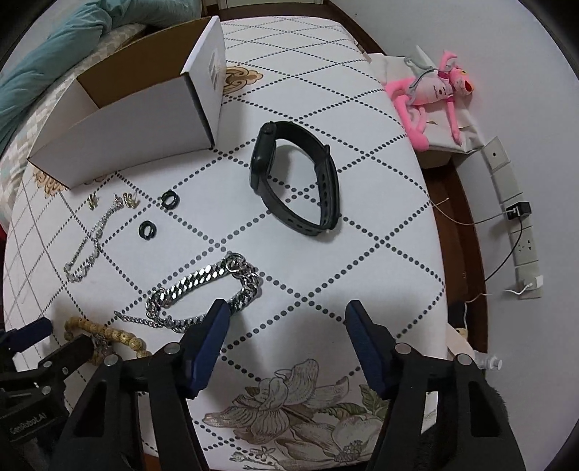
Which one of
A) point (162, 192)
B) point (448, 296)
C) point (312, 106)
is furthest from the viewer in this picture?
point (448, 296)

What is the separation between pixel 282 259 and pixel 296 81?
0.556 feet

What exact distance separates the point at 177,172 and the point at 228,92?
9.5cm

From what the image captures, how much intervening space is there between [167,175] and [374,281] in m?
0.16

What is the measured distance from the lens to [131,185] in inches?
5.78

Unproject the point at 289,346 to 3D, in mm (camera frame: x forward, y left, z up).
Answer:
(121, 0, -65)

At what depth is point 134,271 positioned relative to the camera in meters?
0.13

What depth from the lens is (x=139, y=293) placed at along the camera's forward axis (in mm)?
125

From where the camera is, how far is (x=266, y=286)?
13.0 cm

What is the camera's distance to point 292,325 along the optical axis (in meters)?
0.12

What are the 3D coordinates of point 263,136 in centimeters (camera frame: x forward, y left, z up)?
(12.1, 1.5, 5.7)

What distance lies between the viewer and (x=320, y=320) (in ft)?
0.41

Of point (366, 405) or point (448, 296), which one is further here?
point (448, 296)

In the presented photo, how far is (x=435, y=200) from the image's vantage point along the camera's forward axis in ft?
2.08

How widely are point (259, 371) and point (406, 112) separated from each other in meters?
0.62

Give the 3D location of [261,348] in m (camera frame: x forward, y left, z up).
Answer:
(0.120, 0.016, -0.066)

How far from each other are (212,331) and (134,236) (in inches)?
4.02

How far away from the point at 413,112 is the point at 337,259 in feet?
2.02

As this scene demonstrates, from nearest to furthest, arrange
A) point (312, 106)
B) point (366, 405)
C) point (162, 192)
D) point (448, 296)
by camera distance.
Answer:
1. point (366, 405)
2. point (162, 192)
3. point (312, 106)
4. point (448, 296)

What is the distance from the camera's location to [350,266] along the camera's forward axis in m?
0.13

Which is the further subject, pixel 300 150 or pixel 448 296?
pixel 448 296

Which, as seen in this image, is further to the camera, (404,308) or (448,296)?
(448,296)

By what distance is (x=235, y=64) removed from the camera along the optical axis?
0.625ft
